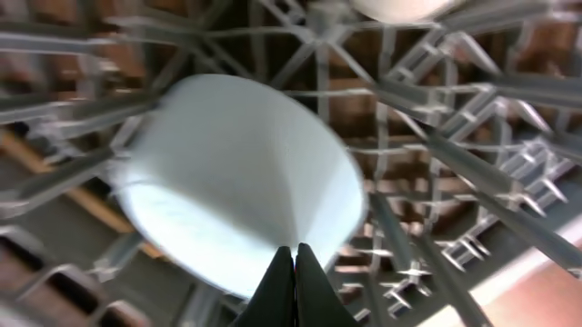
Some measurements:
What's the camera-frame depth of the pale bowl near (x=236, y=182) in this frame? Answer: Along the camera's viewing axis, the pale bowl near (x=236, y=182) is 11.1cm out.
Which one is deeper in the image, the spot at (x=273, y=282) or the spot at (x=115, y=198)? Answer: Ranking the spot at (x=115, y=198) and the spot at (x=273, y=282) by depth, the farther comes out as the spot at (x=115, y=198).
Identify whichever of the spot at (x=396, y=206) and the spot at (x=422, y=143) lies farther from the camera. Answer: Between the spot at (x=396, y=206) and the spot at (x=422, y=143), the greater distance from the camera belongs to the spot at (x=396, y=206).
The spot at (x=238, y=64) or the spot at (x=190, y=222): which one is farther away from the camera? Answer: In terms of distance to the camera, between the spot at (x=238, y=64) and the spot at (x=190, y=222) the larger belongs to the spot at (x=238, y=64).
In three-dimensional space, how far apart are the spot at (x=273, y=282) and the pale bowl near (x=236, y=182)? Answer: A straight line from the spot at (x=273, y=282) to the pale bowl near (x=236, y=182) would be 4.9cm long.
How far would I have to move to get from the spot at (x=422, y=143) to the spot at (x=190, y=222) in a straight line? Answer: The real-world distance between the spot at (x=422, y=143) and the spot at (x=190, y=222) is approximately 15.3cm.
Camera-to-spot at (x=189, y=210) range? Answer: The range from the camera to the spot at (x=189, y=210) is 11.3cm.
